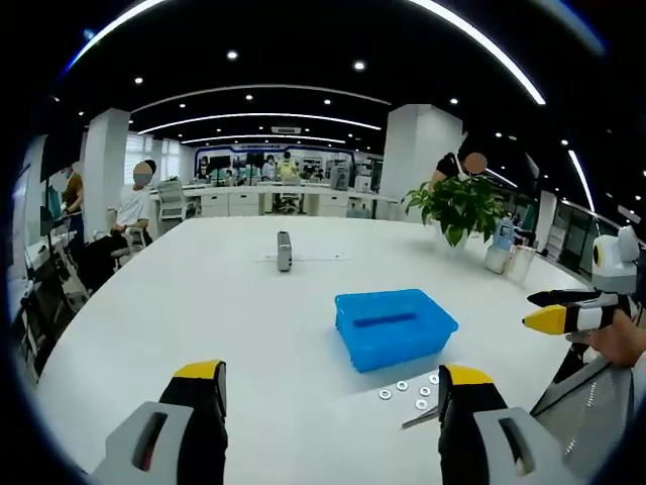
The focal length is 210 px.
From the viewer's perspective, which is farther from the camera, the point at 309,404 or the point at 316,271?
the point at 316,271

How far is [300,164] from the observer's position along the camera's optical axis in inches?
179.17

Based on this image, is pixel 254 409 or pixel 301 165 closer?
pixel 254 409

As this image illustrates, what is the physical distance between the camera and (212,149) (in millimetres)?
4161

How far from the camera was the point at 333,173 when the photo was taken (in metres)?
3.048

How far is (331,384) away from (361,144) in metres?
5.484

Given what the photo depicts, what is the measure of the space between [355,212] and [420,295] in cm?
327.6

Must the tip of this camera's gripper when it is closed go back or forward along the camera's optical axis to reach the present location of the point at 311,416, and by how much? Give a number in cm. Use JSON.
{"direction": "forward", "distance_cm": 7.3}

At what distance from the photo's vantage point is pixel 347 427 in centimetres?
17.7

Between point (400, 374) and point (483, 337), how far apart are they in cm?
20.2

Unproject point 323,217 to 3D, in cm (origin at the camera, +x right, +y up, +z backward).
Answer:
(-5.7, 21.7, -107.1)

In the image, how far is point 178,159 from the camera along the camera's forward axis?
3865mm

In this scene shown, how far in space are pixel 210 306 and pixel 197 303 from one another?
0.112 feet

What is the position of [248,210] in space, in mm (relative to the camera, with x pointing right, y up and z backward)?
(-1018, 588, -2339)

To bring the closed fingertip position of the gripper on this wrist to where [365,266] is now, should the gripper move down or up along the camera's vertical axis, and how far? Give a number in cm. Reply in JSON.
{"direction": "up", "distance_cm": 4.2}

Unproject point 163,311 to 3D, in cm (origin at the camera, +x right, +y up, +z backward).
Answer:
(-32.6, -9.7, -29.9)

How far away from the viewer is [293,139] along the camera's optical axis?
4425 mm

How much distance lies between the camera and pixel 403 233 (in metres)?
0.923

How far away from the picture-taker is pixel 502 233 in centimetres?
60.0

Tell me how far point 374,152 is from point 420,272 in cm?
514.8

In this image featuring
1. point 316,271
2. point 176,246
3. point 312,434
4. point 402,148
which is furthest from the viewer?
point 402,148

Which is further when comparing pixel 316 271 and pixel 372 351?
pixel 316 271

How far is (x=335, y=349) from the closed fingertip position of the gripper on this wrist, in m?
0.191

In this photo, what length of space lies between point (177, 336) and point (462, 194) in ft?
2.691

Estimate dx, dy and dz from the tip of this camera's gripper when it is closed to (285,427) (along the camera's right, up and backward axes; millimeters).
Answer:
(-56, -119, -55)

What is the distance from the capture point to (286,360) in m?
0.263

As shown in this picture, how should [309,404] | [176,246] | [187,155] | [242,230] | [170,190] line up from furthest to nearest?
[187,155] > [170,190] > [242,230] > [176,246] > [309,404]
